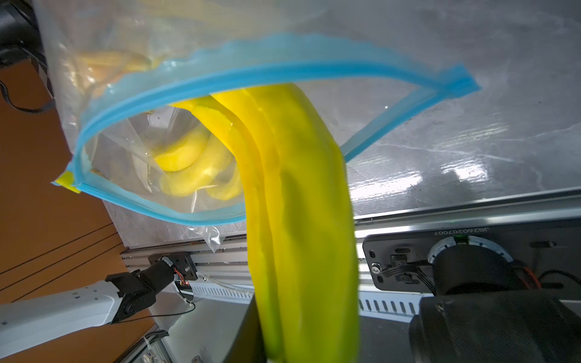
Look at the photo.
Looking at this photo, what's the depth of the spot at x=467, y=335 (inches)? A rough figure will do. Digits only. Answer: 5
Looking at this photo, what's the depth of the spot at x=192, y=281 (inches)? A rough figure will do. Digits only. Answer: 20
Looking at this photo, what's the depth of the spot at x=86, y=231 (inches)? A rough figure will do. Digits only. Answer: 26
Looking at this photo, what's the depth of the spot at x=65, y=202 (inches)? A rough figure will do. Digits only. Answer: 24
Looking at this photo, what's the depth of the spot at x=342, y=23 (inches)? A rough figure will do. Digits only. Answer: 8
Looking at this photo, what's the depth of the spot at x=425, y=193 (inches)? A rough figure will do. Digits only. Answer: 9
